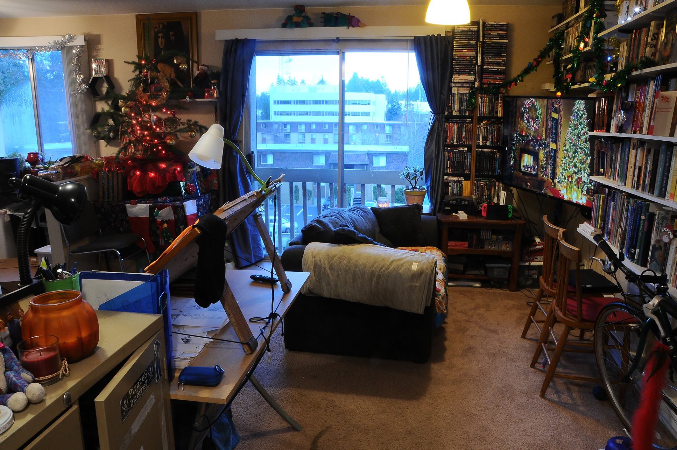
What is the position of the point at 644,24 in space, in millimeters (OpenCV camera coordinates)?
(1683, -1099, 2639)

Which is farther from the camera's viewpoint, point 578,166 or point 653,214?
point 578,166

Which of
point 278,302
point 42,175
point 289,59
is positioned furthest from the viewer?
point 289,59

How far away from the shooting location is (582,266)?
387cm

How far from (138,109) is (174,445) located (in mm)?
3683

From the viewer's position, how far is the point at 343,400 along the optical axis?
8.43 ft

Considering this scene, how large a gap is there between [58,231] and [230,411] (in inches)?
89.4

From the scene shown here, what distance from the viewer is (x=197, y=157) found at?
1.99m

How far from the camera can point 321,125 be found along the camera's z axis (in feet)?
15.7

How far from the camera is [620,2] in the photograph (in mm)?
2791

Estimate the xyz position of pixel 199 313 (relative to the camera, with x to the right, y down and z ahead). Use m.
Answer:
(-0.56, 0.36, 1.95)

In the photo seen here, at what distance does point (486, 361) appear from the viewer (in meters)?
2.98

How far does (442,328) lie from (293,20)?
302 centimetres

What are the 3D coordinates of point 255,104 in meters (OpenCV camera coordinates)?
(-0.83, -1.21, 4.82)

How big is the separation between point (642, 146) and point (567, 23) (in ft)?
5.81

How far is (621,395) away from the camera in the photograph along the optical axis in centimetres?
246

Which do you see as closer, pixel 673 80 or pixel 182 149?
pixel 673 80

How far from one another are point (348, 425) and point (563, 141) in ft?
8.75

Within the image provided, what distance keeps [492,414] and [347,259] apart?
1109 millimetres

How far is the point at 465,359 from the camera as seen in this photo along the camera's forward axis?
3.01 m

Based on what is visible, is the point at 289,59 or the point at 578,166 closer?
the point at 578,166

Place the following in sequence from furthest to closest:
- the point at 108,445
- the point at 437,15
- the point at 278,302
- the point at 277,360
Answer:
the point at 277,360 > the point at 437,15 > the point at 278,302 > the point at 108,445

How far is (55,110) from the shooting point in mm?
5211
